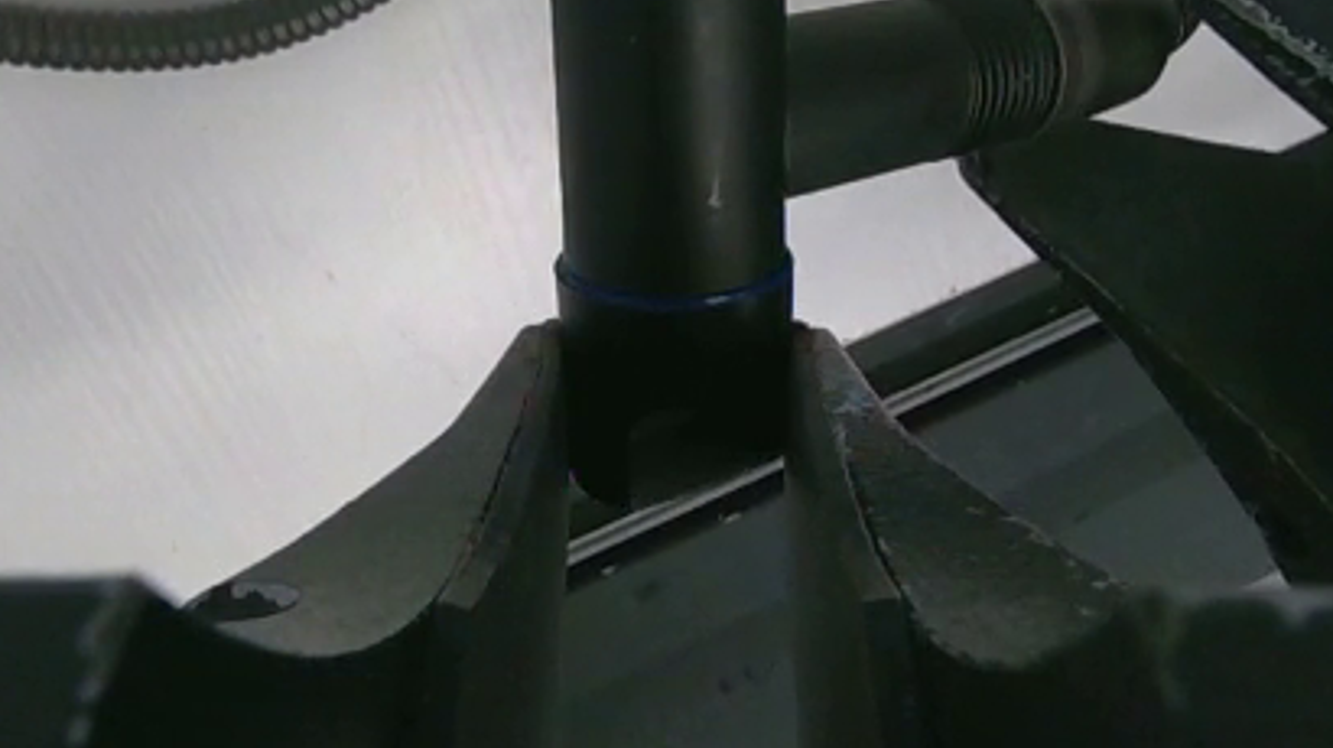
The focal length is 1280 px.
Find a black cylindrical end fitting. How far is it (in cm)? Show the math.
Pixel: (674, 278)
Edges: (562, 196), (784, 193)
Size in pixels = √((784 − 562)² + (196 − 193)²) = 222 px
Real size ≈ 2.2 cm
Distance = focal length × real size ÷ size in pixels = 1280 × 2.2 ÷ 222 = 12.7 cm
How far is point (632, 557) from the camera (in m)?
0.373
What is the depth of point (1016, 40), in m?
0.146
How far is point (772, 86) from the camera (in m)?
0.123
